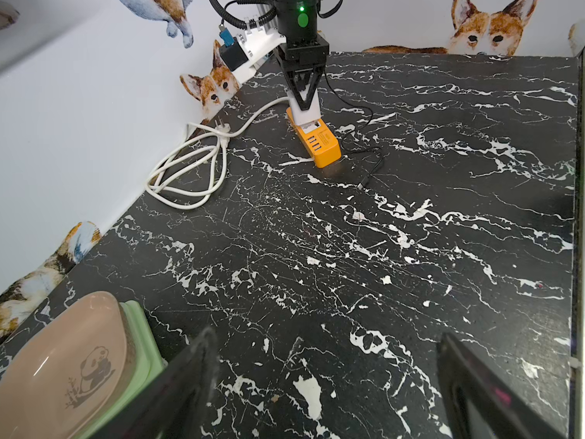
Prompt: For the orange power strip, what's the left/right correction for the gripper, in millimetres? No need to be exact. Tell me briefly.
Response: Around 20 millimeters left.

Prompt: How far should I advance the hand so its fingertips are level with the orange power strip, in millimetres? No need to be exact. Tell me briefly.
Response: 404 millimeters or so.

